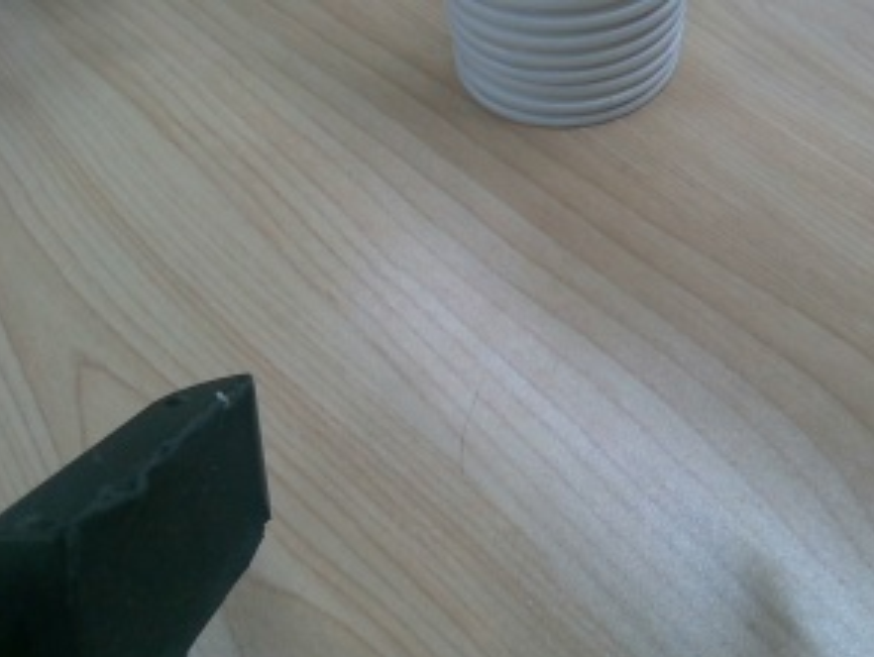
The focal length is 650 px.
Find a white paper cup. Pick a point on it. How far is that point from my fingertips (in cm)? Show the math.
Where the fingertips would meet: pixel (573, 393), depth ≈ 11.2 cm
White paper cup: pixel (563, 63), depth ≈ 17.5 cm
Ahead = object depth − fingertip depth = 17.5 − 11.2 = 6.3 cm
Right of the fingertips ≈ 0.2 cm
Down from the fingertips ≈ -8.6 cm
Distance = √(ahead² + right² + down²) = √(6.3² + 0.2² + (-8.6)²) = 10.7 cm
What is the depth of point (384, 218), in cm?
18.0
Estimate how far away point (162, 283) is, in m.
0.17
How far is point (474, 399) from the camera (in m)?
0.15
